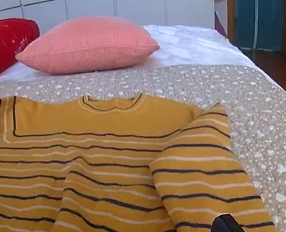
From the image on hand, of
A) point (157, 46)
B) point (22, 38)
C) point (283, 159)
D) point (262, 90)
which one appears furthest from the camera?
point (22, 38)

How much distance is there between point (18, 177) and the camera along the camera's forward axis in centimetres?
35.5

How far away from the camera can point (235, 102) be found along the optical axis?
22.02 inches

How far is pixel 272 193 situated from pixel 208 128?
13.2 cm

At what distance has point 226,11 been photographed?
2684 millimetres

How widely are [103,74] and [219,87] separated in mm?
337

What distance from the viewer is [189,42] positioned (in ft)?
3.528

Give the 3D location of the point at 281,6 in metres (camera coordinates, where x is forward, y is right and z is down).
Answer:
(2.876, 1.816, -1.410)

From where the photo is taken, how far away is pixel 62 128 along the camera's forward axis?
48.3cm

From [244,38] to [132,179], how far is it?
10.622ft

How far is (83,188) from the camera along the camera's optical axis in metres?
0.313

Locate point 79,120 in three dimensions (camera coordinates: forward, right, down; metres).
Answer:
(0.502, -0.122, 0.009)

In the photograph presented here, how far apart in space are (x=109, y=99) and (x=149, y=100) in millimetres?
92

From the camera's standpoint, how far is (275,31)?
3.038 metres

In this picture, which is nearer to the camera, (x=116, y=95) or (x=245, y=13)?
(x=116, y=95)

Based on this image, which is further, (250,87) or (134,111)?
(250,87)

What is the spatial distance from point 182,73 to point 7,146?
1.647 feet

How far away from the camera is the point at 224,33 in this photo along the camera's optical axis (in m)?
2.708

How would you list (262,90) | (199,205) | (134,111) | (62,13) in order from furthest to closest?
(62,13) → (262,90) → (134,111) → (199,205)

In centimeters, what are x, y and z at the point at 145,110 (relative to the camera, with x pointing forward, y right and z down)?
(52.1, 0.4, -1.1)

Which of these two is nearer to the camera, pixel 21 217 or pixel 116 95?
pixel 21 217

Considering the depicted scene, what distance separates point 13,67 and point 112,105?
2.170ft

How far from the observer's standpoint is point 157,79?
0.703 metres
